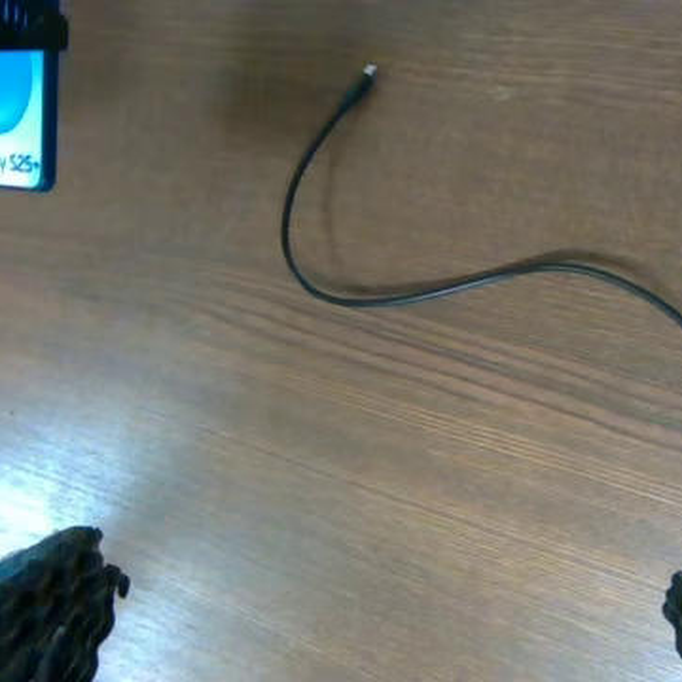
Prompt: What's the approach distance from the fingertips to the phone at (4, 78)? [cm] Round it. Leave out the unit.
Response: 27

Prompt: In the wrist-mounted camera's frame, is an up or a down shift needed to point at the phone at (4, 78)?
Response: up

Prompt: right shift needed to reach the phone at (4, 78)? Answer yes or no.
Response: No.

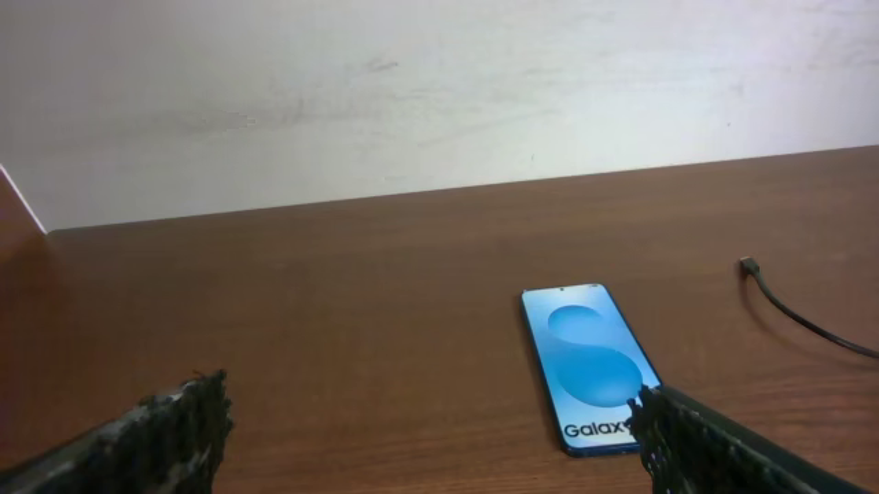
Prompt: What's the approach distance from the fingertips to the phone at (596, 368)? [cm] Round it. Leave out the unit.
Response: 17

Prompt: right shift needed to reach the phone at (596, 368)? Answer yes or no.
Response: Yes.

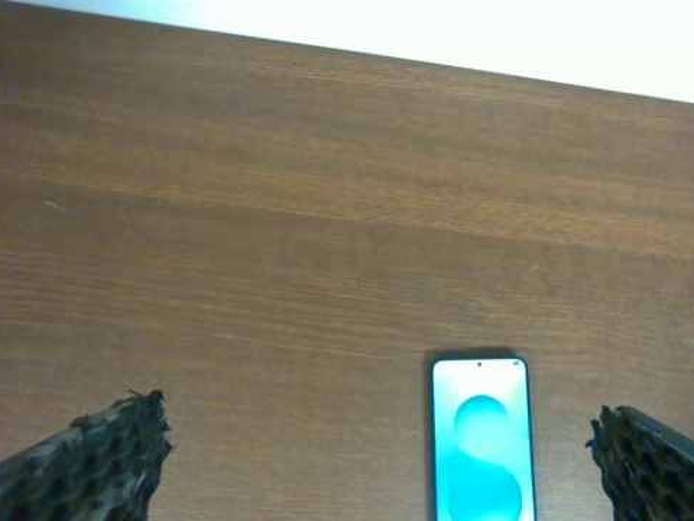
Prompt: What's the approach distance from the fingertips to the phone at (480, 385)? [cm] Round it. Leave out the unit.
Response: 21

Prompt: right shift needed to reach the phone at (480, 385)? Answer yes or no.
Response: Yes.

